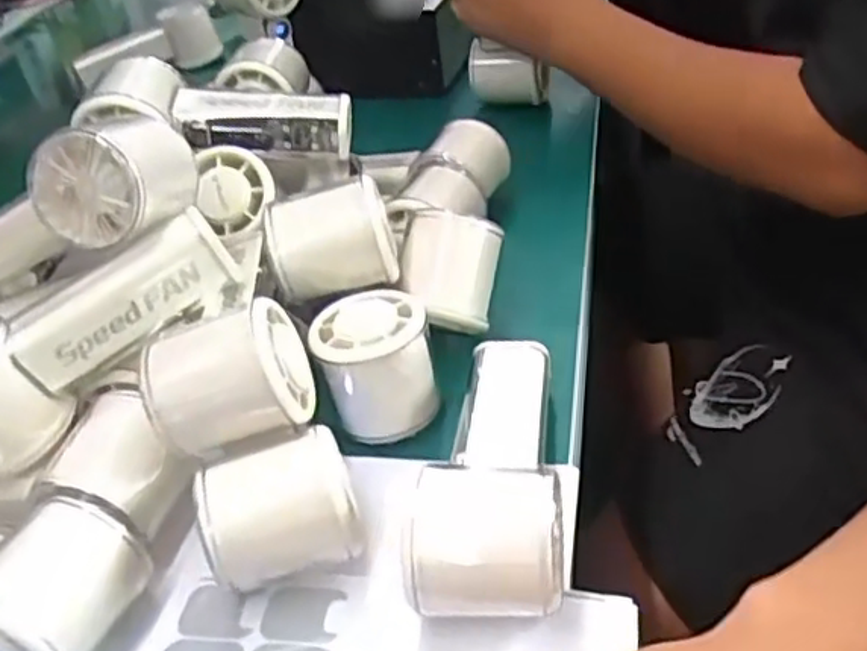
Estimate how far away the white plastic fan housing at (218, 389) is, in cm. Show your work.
Edge pixels: (147, 412), (306, 349)
Real size ≈ 7.5 cm
Size in pixels = √((306 − 147)² + (412 − 349)²) = 171 px
Focal length ≈ 870 px
Depth = focal length × real size / size in pixels = 870 × 7.5 / 171 = 38.2 cm
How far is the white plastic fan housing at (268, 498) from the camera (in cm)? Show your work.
Edge pixels: (199, 533), (352, 486)
Real size ≈ 6.9 cm
Size in pixels = √((352 − 199)² + (533 − 486)²) = 160 px
Depth = focal length × real size / size in pixels = 870 × 6.9 / 160 = 37.5 cm
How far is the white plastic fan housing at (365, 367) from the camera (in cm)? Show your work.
Edge pixels: (375, 289), (375, 445)
Real size ≈ 7.7 cm
Size in pixels = 445 − 289 = 156 px
Depth = focal length × real size / size in pixels = 870 × 7.7 / 156 = 42.9 cm
